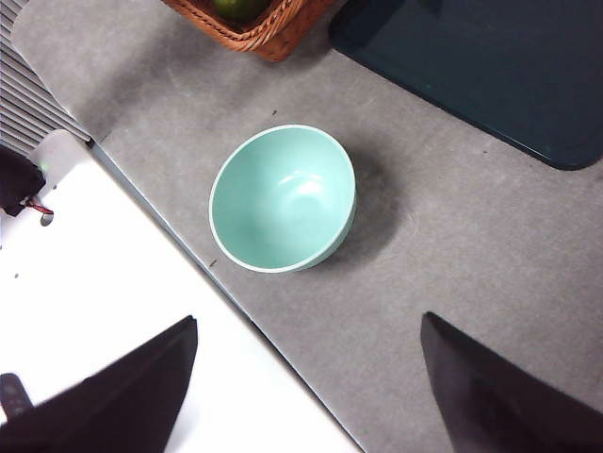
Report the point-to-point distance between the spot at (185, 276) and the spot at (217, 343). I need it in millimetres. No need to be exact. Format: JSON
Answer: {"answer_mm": 72}
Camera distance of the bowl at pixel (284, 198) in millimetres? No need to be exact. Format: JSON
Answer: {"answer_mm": 378}
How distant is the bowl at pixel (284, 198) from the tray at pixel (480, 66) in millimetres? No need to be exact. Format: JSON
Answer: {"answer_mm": 198}
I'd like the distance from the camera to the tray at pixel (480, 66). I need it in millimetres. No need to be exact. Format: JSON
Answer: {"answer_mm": 353}
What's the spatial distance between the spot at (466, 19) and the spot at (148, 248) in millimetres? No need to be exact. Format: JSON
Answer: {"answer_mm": 360}
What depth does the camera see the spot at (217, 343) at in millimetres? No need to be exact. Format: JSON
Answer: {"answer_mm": 361}
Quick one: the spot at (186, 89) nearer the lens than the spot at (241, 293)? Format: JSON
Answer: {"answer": false}
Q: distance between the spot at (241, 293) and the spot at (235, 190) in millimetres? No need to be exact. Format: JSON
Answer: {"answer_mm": 90}
